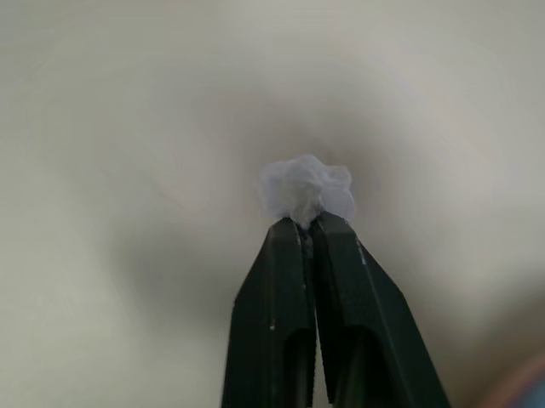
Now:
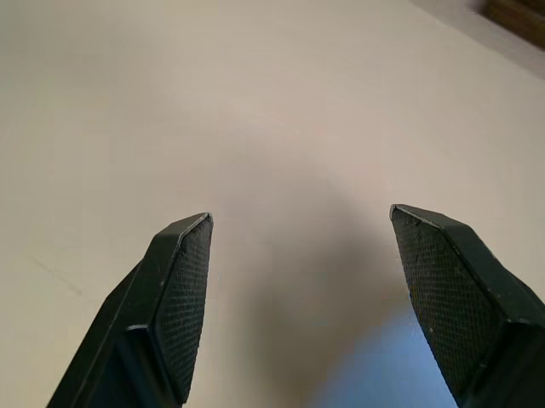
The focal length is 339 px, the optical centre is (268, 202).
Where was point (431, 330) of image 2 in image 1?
on the gripper
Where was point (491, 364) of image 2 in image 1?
on the gripper
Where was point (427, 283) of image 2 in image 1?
on the gripper
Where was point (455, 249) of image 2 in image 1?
on the gripper
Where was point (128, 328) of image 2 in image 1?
on the gripper
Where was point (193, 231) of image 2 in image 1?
on the gripper
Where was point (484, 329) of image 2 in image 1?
on the gripper
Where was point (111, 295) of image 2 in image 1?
on the gripper
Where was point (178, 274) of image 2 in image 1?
on the gripper
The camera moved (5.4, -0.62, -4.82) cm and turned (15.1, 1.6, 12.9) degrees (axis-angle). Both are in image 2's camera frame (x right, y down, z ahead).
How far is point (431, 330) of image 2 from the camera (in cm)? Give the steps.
Same point in image 1: it moves with the camera, so can't triangulate
Depth by eye ≈ 7.8 cm
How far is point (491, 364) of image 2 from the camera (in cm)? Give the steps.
Same point in image 1: it moves with the camera, so can't triangulate
Depth by eye ≈ 6.0 cm
